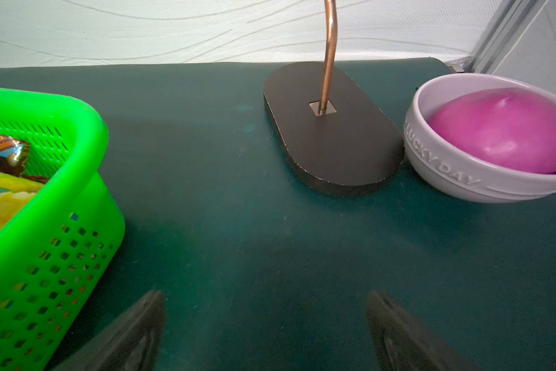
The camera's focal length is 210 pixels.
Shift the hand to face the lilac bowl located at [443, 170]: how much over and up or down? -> right by 14 centimeters, up by 2 centimeters
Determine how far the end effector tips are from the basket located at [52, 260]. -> 13 centimeters
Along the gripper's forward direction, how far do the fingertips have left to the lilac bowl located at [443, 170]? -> 9 centimeters
